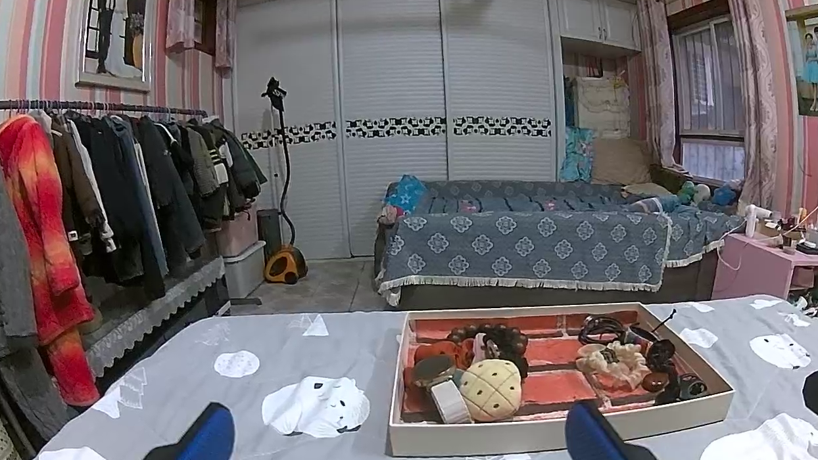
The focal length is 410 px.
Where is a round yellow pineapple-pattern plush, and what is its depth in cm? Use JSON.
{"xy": [489, 388], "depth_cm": 33.9}
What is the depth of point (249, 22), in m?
3.028
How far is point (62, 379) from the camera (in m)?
0.962
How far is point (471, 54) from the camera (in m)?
3.134
